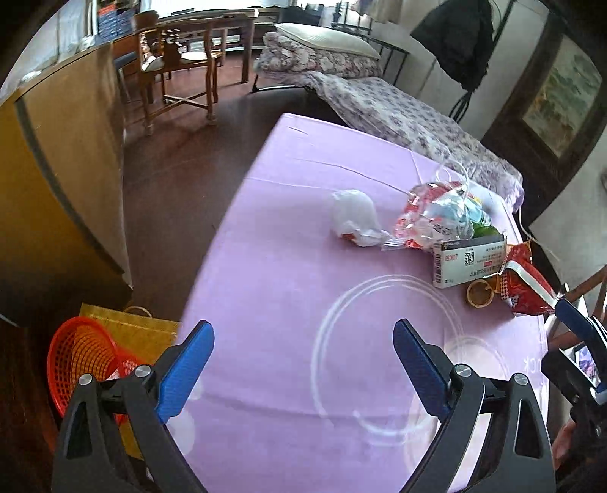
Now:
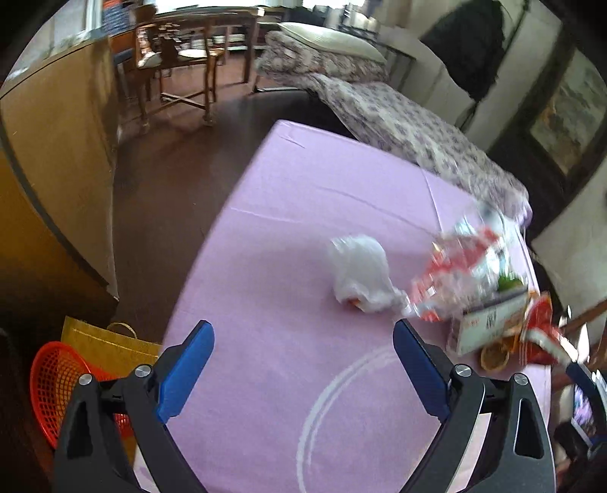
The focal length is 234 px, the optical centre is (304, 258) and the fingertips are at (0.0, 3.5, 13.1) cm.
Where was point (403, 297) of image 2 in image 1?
[390, 236]
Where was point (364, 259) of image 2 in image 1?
[357, 205]
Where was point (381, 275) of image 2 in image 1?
[371, 219]
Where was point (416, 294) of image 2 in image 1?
[398, 228]
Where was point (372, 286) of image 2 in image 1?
[364, 226]
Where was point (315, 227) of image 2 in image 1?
[318, 190]
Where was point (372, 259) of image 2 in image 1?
[364, 206]
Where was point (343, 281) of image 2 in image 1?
[340, 220]
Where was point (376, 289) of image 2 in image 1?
[367, 228]
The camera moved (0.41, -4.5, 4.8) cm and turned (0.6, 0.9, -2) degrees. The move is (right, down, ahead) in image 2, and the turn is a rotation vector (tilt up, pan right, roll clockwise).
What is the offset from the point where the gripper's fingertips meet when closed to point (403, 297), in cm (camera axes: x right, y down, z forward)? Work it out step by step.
Match in image 1: (390, 236)
Lens distortion: too large to triangulate
Estimated depth ≈ 17.1 cm
Right of the camera ≈ 7.8 cm
Down from the camera ≈ 3.1 cm
From the fingertips = (right, down, depth) - fingertips = (7.8, 3.1, 17.1) - (0.0, 3.5, 13.1) = (7.8, -0.4, 4.0) cm
Between the fingers? no
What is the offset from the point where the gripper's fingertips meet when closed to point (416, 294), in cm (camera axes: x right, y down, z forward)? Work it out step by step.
Match in image 1: (398, 228)
Lens distortion: too large to triangulate
Estimated depth ≈ 13.6 cm
Right of the camera ≈ 7.2 cm
Down from the camera ≈ 2.3 cm
From the fingertips = (right, down, depth) - fingertips = (7.2, 2.3, 13.6) - (0.0, 3.5, 13.1) = (7.2, -1.2, 0.5) cm
Between the fingers? no
